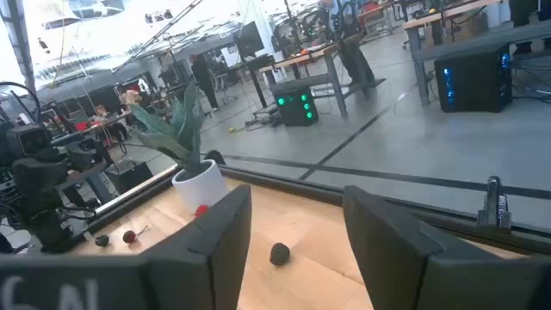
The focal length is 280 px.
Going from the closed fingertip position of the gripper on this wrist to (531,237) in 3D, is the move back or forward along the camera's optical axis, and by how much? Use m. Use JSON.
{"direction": "forward", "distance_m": 0.146}

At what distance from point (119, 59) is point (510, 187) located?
4488 mm

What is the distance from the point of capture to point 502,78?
2108 mm

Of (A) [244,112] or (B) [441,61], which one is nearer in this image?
(B) [441,61]

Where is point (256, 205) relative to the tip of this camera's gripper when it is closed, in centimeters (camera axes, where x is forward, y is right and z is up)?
(39.4, -5.0, -7.0)

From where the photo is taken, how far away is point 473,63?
2.131 metres

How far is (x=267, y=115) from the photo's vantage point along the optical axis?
3.917 m

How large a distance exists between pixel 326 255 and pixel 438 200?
1511mm

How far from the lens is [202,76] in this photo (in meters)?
4.108

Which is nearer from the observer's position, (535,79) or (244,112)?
(535,79)

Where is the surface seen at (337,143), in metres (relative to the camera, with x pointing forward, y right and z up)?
(2.612, 0.566, 0.122)

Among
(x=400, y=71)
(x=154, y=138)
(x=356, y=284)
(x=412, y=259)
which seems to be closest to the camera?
(x=412, y=259)

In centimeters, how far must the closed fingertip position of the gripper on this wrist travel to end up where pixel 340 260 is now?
24.9

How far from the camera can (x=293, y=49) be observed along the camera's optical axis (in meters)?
3.278

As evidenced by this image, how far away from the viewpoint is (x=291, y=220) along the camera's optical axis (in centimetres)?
42.6

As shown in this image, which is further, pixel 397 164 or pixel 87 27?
pixel 87 27

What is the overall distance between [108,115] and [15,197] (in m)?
3.983

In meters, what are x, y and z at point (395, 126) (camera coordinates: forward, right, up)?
(2.588, 1.103, 0.283)

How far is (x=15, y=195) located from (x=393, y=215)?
64.8cm

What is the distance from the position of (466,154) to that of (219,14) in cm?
355.0

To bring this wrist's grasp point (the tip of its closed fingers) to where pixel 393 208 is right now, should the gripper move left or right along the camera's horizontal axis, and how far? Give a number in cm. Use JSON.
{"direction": "right", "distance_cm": 2.2}

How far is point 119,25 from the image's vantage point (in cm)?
375.4

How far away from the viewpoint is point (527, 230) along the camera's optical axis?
0.261m

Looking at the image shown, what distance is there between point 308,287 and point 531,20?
280.3cm

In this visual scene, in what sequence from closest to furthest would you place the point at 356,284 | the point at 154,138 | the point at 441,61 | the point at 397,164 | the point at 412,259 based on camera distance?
the point at 412,259 → the point at 356,284 → the point at 154,138 → the point at 397,164 → the point at 441,61

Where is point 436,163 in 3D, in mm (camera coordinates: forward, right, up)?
(1882, 1087, -47)

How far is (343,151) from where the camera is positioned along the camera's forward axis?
247.0 centimetres
